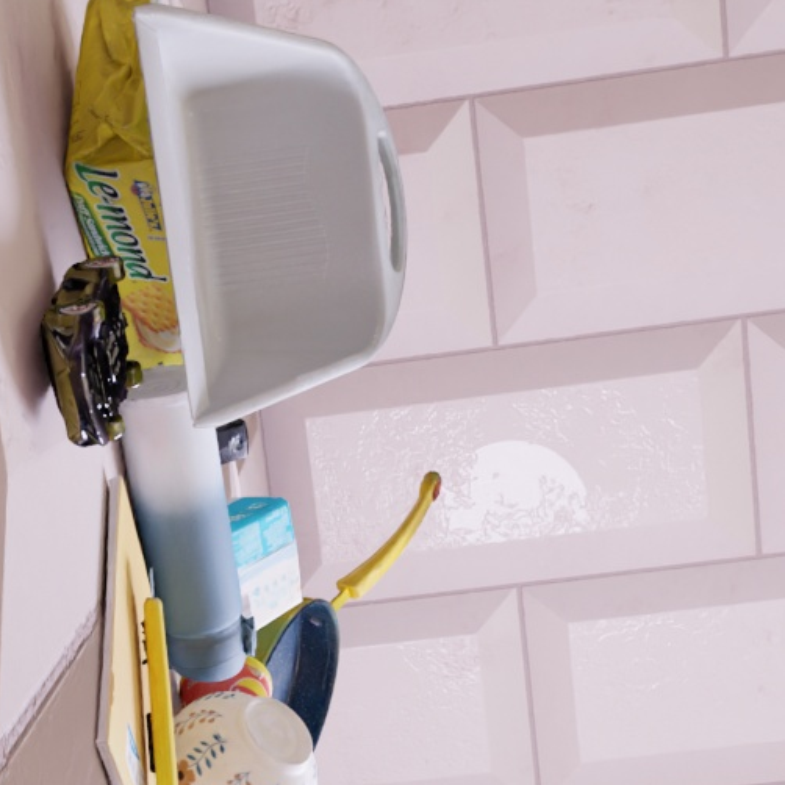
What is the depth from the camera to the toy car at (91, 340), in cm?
72.0
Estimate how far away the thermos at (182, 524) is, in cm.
97.3
